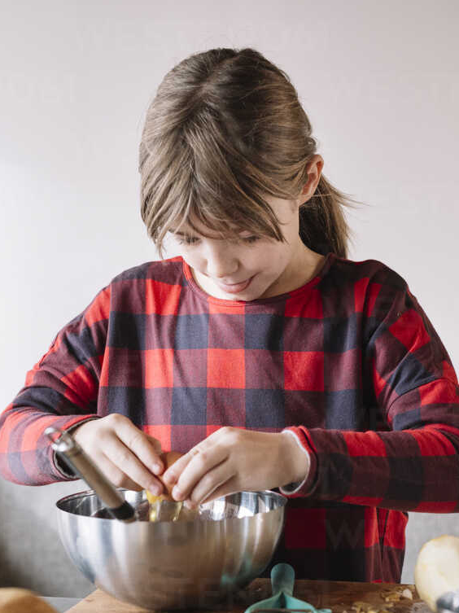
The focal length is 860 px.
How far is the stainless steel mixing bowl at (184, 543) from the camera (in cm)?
97.3
